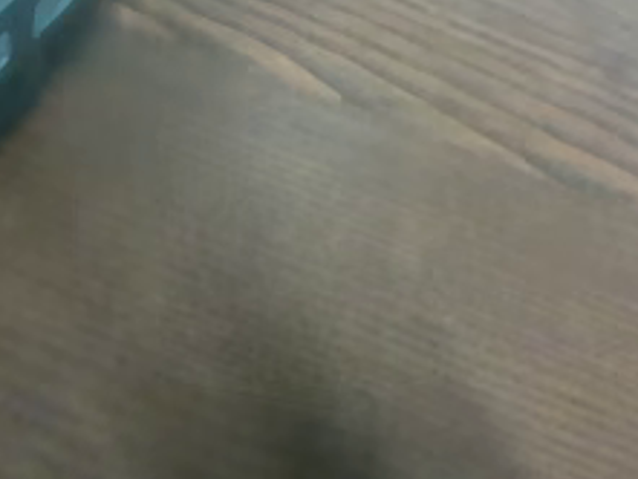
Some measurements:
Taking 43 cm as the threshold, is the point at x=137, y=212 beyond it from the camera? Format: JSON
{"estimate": false}
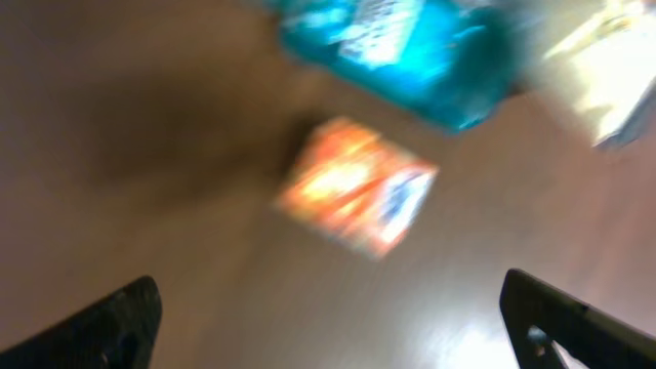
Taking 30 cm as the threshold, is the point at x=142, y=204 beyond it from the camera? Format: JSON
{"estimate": false}
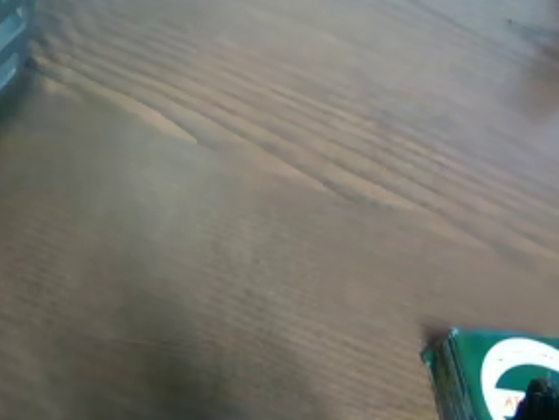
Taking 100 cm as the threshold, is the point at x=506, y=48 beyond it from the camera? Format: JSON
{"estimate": false}
